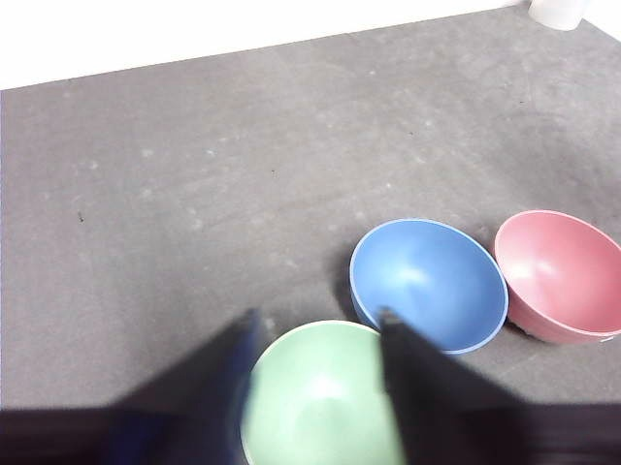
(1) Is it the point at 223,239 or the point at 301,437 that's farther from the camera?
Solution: the point at 223,239
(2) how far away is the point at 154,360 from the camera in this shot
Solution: 42.7 cm
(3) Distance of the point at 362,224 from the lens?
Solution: 55.9 cm
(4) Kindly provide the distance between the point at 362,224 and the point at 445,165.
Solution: 17.9 cm
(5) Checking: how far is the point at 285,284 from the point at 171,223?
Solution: 16.2 cm
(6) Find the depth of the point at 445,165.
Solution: 64.4 cm
